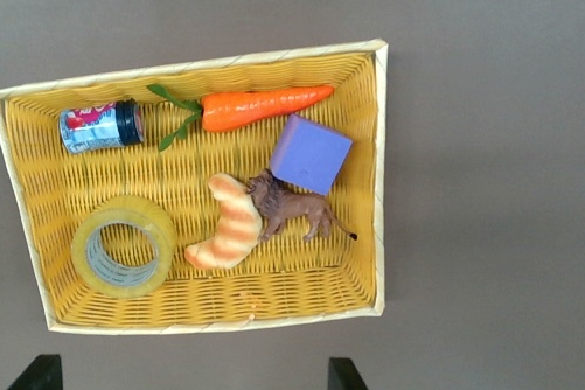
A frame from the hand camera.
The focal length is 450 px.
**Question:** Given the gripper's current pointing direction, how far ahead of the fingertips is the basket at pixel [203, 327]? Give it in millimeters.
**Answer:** 337

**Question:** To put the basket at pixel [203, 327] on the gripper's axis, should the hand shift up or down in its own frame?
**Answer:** down

